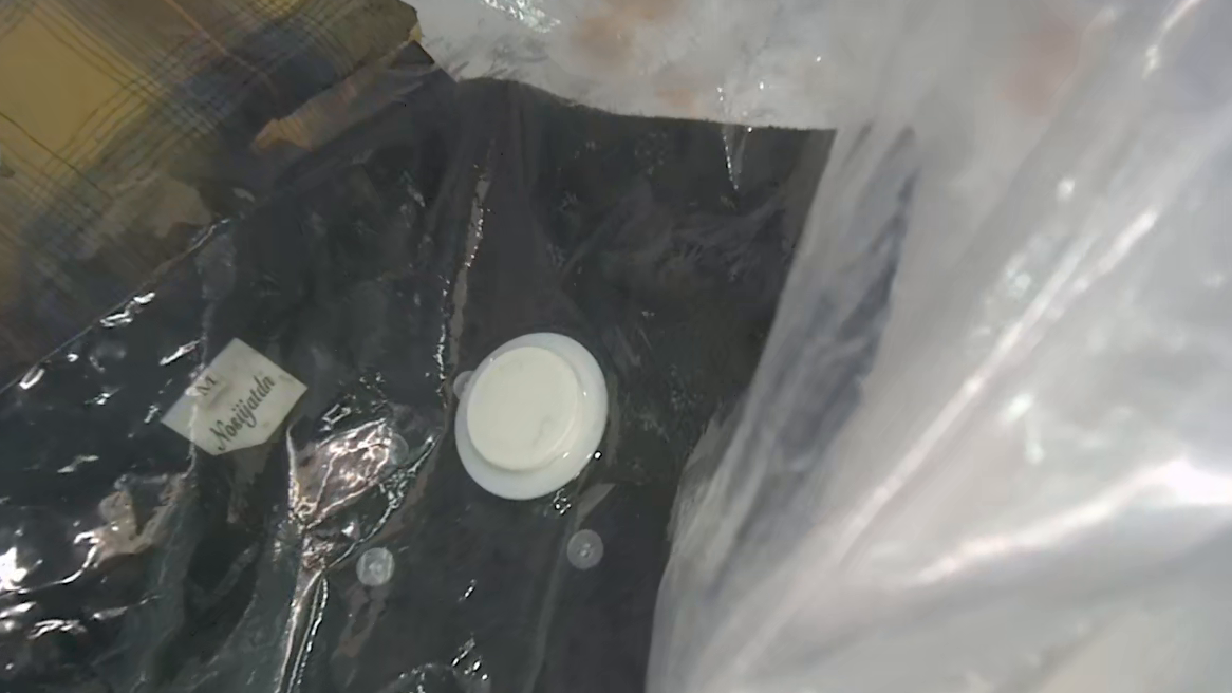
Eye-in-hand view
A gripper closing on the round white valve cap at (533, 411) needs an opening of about 4.5 centimetres.
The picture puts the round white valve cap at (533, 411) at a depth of 21.9 centimetres.
